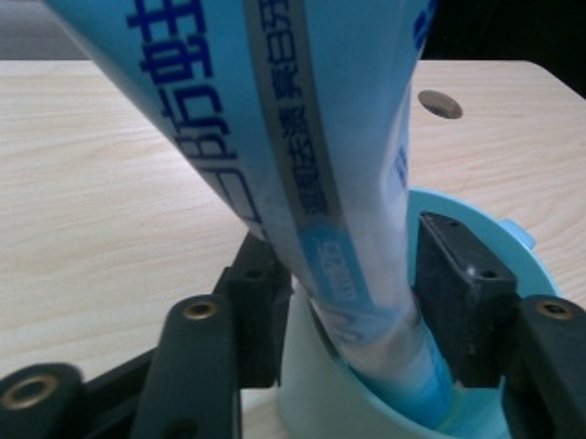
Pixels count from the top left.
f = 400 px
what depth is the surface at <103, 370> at Around 0.179 meters
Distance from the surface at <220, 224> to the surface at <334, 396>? Around 0.167 meters
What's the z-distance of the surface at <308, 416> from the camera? Around 0.137 meters
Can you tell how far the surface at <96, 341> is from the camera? Around 0.186 meters
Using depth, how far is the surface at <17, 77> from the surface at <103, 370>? Around 0.228 meters
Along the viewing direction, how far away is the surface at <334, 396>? Around 0.090 meters
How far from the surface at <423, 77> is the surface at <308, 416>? Around 0.393 meters
